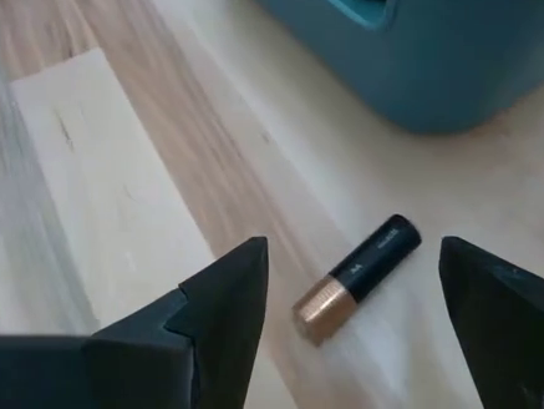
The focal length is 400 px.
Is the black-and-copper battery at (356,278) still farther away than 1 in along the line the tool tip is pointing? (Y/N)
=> N
